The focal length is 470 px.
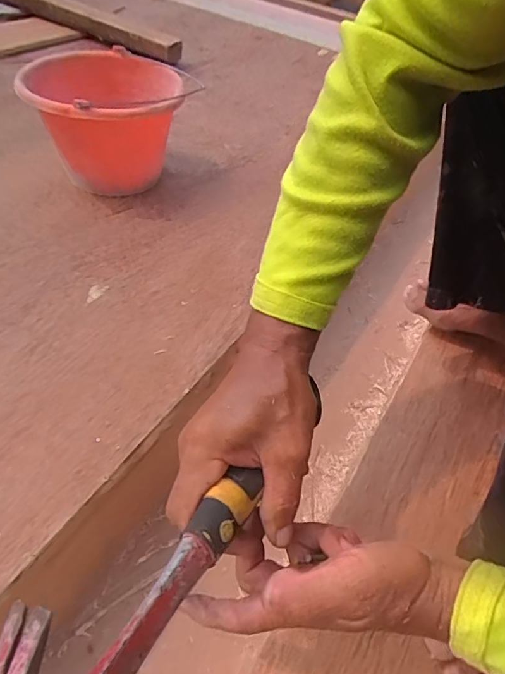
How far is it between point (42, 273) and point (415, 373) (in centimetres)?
51.4

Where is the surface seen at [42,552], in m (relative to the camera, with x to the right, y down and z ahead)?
(-0.187, 0.191, 0.421)

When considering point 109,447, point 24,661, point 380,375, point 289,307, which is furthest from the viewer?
point 380,375

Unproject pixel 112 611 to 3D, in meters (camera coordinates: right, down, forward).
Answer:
(-0.164, 0.322, 0.553)

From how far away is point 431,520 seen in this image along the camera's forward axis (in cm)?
44.9

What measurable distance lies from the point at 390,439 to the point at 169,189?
56.1 centimetres

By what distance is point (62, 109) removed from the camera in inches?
25.44

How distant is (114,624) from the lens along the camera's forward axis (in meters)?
0.548

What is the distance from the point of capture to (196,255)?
70.9cm

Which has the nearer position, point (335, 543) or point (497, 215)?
point (335, 543)

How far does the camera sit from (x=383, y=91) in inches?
10.28

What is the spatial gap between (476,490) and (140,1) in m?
1.691

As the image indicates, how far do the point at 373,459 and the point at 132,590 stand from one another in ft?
1.094

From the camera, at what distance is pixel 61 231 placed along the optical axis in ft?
2.330

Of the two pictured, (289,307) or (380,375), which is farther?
(380,375)

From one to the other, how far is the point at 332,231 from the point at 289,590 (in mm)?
205

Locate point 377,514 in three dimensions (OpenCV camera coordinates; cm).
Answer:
(12.3, 17.5, 45.6)

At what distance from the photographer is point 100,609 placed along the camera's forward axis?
0.553 metres

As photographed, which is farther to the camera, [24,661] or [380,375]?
[380,375]

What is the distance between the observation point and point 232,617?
284 millimetres

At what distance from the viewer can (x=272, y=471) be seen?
0.893 ft

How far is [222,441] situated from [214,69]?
50.73 inches

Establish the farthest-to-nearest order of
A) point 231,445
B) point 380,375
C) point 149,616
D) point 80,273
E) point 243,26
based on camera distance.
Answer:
point 243,26 > point 380,375 > point 80,273 > point 231,445 > point 149,616
